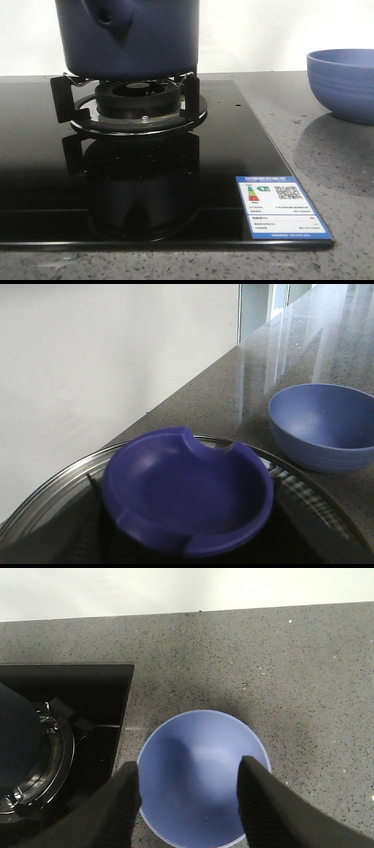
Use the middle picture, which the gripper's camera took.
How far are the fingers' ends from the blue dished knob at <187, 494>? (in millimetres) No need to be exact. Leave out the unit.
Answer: 12
